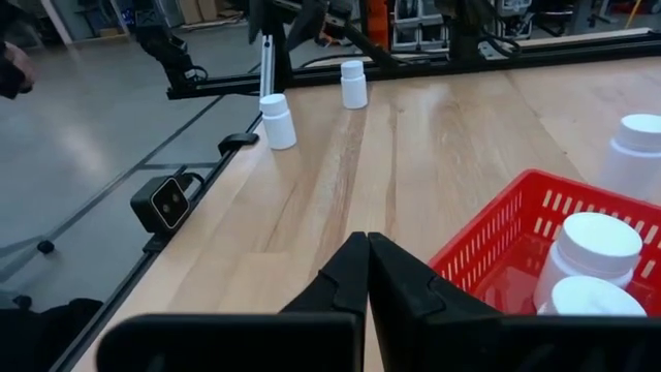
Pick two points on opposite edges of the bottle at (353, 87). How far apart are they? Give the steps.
Physical size: about 7.6 cm
Edge pixels: (352, 61), (355, 108)
Size in the image = sqrt((355 - 352)^2 + (108 - 61)^2) = 47 px
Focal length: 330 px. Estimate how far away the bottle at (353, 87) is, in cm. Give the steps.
Depth = focal length * physical size / size in the image = 330 * 7.6 / 47 = 53.4 cm
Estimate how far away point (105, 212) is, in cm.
196.5
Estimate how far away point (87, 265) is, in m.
1.602
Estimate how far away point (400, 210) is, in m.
0.337
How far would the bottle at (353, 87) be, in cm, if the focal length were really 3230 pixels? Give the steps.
Depth = focal length * physical size / size in the image = 3230 * 7.6 / 47 = 522.3 cm
